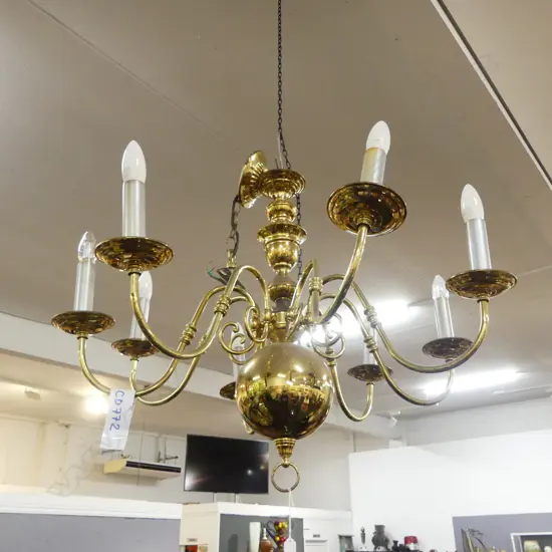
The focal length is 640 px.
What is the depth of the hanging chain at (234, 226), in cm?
125.9
